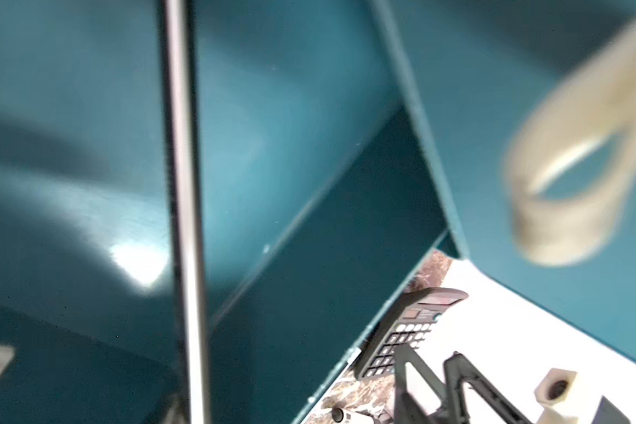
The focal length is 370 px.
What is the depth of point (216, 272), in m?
0.161
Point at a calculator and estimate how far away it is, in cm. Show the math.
Position in the image: (416, 310)
Endpoints: (354, 374), (442, 287)
Span in pixels = √((442 − 354)² + (374 − 287)²) = 124 px
True span ≈ 14.2 cm
Distance = focal length × true span / span in pixels = 370 × 14.2 / 124 = 42.4 cm
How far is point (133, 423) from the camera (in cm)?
12.0
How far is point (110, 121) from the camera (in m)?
0.115
